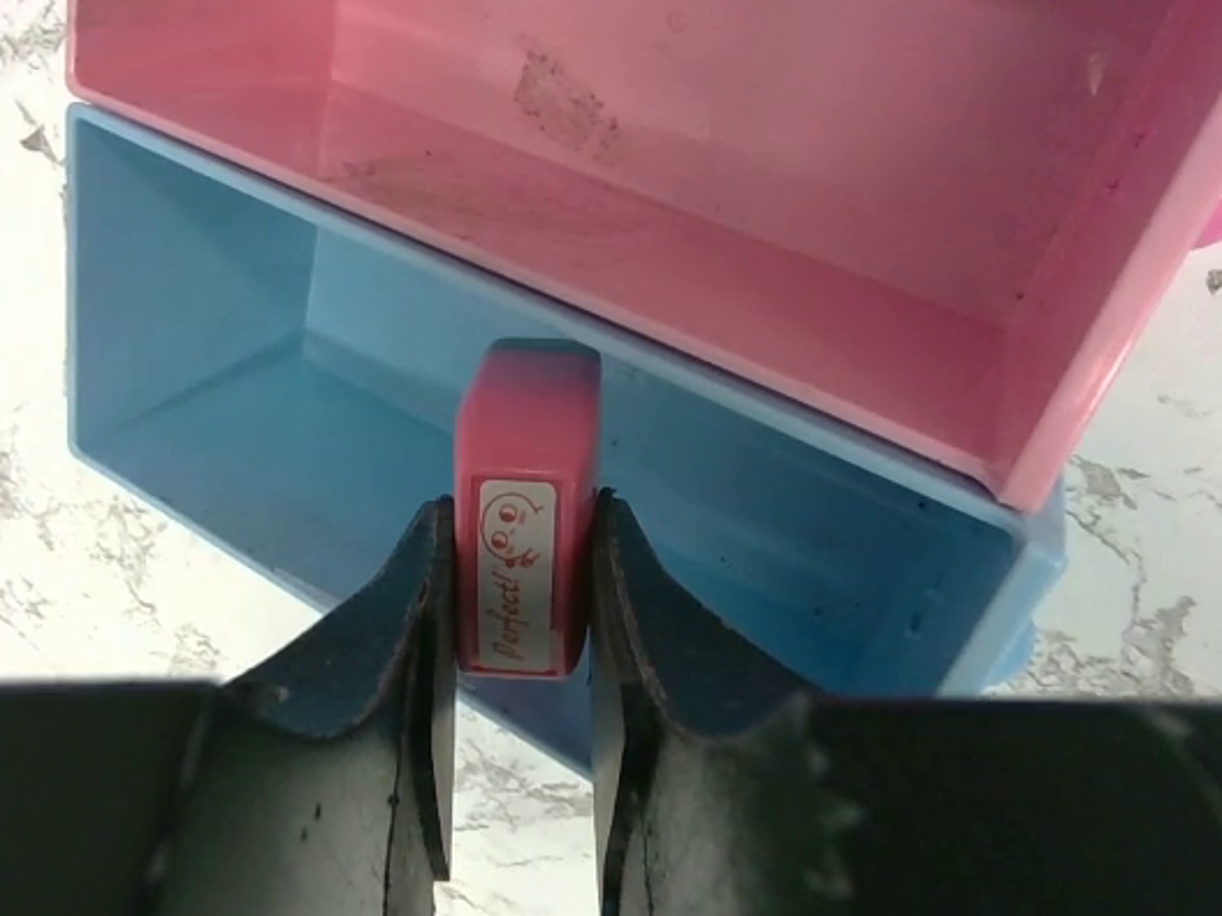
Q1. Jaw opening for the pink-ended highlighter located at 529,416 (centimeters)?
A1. 1.8cm

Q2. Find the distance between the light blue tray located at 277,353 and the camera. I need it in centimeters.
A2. 23.5cm

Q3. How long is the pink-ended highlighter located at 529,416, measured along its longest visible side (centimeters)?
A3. 5.0cm

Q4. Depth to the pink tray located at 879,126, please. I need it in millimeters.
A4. 165mm

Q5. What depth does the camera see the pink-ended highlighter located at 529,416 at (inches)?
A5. 4.9in

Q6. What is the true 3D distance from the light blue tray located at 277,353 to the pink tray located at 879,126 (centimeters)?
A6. 15.2cm

